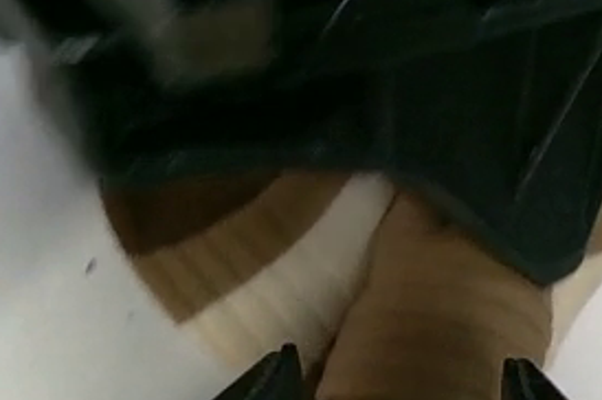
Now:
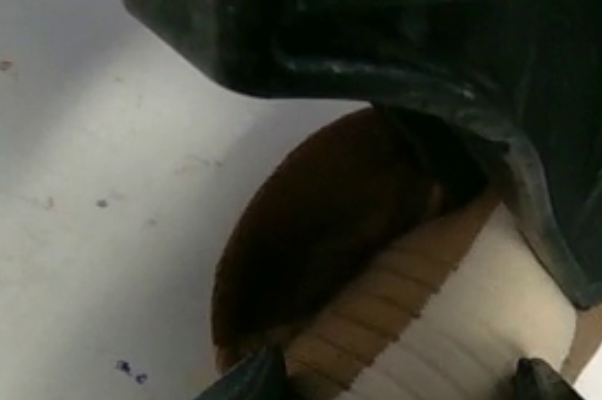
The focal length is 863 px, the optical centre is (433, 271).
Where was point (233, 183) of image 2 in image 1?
hidden
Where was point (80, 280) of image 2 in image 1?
hidden
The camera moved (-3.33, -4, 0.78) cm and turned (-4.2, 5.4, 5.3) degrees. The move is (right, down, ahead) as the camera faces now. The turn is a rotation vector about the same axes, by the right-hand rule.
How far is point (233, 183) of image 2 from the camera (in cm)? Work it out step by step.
In image 1: hidden, so can't triangulate
Depth ≈ 18.0 cm
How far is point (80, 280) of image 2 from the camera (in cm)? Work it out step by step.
In image 1: hidden, so can't triangulate
Depth ≈ 16.3 cm
